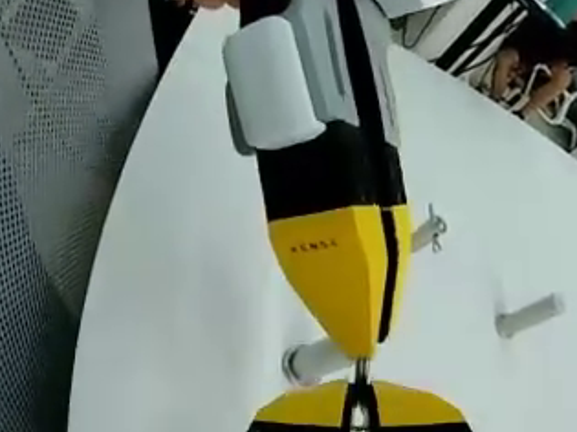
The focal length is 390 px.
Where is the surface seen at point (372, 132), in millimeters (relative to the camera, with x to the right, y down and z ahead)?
(29, -29, 129)

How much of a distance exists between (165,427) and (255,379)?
5.9 centimetres

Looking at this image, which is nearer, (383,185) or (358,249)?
(358,249)

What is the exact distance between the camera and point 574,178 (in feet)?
1.941

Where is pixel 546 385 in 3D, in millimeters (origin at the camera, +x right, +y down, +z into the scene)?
(246, 170, 292)

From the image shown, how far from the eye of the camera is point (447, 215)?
1.154 ft

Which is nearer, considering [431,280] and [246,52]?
[246,52]

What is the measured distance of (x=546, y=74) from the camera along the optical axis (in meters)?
1.724

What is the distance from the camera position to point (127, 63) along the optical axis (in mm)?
246

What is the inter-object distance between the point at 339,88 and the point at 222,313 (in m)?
0.161

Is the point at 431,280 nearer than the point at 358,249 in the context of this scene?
No

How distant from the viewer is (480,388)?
26.1cm

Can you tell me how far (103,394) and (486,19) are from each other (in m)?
0.879

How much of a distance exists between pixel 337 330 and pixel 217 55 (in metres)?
0.301

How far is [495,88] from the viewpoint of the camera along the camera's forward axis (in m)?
1.934

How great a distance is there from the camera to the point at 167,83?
0.291 m

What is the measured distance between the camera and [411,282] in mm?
288
